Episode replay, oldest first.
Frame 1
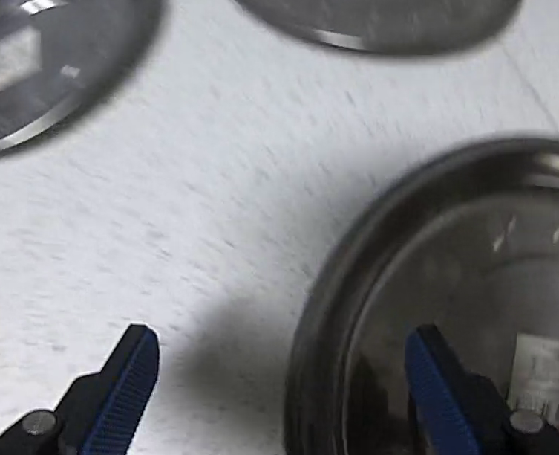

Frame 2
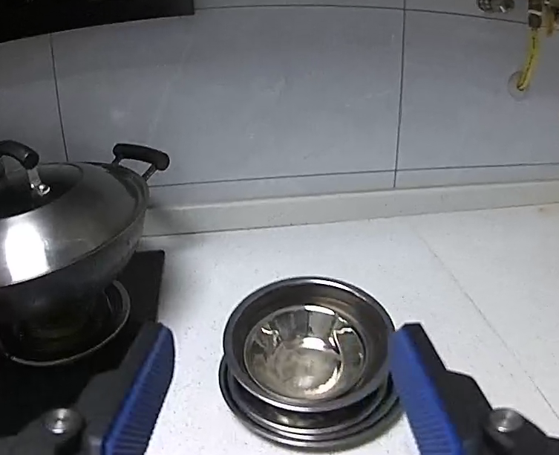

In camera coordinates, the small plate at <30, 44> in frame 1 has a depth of 22.4 centimetres.
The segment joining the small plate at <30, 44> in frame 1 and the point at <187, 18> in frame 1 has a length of 9.8 centimetres.
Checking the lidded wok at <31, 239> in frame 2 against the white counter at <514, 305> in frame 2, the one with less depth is the lidded wok.
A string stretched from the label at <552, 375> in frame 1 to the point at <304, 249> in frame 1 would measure 10.7 centimetres.
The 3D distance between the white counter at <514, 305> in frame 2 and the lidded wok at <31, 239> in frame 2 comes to 62.1 centimetres.
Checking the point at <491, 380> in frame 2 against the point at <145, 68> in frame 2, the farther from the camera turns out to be the point at <145, 68> in frame 2.
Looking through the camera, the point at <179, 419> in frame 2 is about 45.1 centimetres away.
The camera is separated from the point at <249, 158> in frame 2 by 81.8 centimetres.
